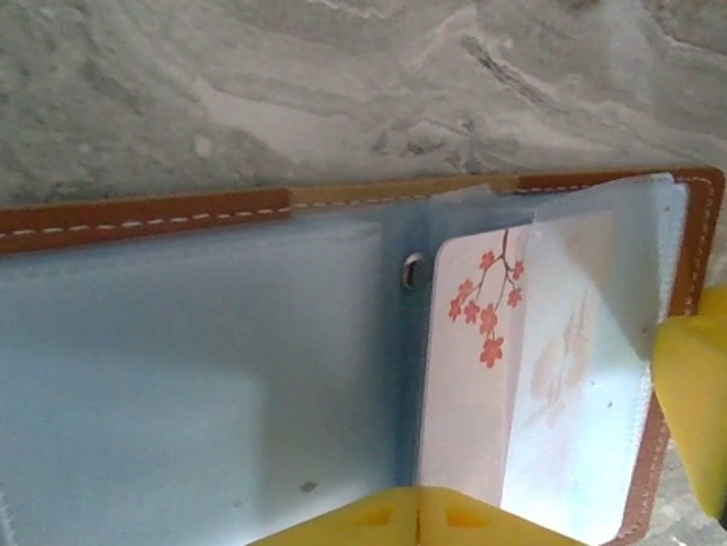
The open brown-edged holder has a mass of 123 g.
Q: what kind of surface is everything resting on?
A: It's a grey, marble-patterned surface with pale veining.
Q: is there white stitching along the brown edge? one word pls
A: Yes
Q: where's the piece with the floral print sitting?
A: It's partly tucked into a clear sleeve on the right side of the open holder.
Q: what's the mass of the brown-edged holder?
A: The brown-edged holder has a mass of 123 g.
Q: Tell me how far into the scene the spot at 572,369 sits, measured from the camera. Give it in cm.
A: The depth is 12.0 centimeters.
